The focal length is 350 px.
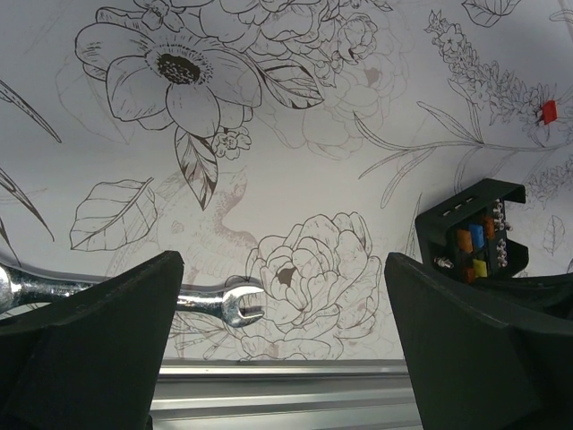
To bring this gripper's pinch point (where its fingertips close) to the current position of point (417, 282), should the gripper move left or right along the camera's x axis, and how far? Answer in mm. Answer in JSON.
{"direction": "right", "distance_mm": 49}

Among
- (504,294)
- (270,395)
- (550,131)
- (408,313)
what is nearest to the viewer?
(408,313)

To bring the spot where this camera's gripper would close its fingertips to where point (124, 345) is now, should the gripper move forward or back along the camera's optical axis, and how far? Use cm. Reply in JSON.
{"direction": "back", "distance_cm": 5.1}

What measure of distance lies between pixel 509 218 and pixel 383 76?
0.665 ft

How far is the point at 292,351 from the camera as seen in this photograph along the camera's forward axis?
0.926ft

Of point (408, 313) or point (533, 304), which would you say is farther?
point (533, 304)

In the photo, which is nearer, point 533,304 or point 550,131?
point 533,304

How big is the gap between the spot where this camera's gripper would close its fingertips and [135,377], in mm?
67

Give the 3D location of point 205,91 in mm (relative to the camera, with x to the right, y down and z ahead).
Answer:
(-48, -73, 204)

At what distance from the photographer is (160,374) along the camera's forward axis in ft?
0.800

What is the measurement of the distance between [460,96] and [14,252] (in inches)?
12.62

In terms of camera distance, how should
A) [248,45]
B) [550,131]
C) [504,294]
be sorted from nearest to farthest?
[248,45]
[504,294]
[550,131]

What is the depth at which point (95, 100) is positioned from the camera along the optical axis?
0.607 feet

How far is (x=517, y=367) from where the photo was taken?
0.212ft

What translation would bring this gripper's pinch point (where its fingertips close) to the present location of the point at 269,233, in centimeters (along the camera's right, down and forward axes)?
(-0.6, -0.6, 9.5)

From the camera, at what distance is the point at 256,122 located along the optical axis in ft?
0.724

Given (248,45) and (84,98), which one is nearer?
(84,98)

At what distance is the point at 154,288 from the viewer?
0.120 m

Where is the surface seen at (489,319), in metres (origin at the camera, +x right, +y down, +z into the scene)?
(0.044, 0.023, 0.076)

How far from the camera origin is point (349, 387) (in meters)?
0.319

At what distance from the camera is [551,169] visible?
34.3 cm

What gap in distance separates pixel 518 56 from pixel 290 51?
20.5 centimetres

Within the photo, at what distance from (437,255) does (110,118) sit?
257 millimetres

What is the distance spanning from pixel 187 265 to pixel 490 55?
0.923ft

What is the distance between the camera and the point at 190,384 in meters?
0.257

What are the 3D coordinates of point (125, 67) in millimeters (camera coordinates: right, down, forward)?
(-86, -80, 186)

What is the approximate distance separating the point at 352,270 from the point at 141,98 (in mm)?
194
